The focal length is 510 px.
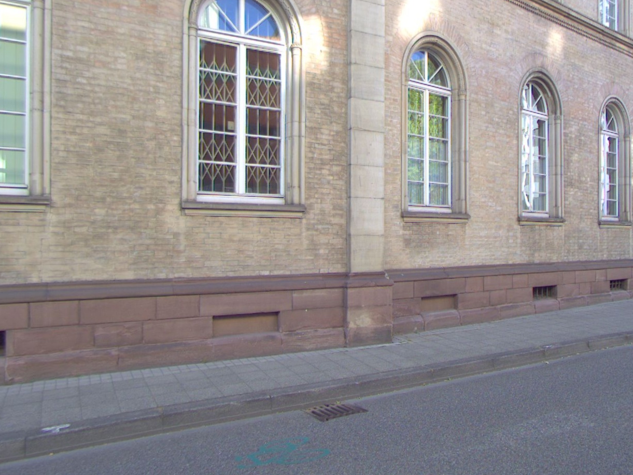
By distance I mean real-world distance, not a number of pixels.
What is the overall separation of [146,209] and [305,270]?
2050 millimetres

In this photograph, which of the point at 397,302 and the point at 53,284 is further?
the point at 397,302

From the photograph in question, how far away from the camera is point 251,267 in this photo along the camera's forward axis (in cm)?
644

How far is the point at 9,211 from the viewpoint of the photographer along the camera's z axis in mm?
5388

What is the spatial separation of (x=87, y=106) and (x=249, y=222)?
216 cm

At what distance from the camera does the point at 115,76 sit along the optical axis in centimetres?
575

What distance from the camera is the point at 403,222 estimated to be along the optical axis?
784 cm

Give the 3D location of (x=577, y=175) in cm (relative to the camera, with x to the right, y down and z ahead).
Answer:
(567, -131, 1070)

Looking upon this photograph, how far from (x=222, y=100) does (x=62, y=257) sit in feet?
8.38

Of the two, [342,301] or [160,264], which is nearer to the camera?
[160,264]

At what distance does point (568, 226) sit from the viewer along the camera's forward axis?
34.3ft

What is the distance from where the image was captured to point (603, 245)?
11334 mm

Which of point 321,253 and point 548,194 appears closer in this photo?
point 321,253

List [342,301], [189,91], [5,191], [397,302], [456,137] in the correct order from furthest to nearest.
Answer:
[456,137] > [397,302] > [342,301] > [189,91] > [5,191]

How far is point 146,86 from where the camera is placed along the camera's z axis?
19.3 feet

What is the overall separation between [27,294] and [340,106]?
4.25m

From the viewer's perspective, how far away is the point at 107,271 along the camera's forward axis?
575cm

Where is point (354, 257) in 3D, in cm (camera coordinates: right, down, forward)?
(53, 27, 691)

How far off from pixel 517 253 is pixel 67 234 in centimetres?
751

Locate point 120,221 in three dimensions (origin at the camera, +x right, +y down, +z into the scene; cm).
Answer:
(-216, -18, 581)

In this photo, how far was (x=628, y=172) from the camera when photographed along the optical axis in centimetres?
1197

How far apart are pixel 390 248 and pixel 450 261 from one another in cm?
137

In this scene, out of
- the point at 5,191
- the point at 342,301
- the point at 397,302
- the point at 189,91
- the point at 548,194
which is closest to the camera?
the point at 5,191
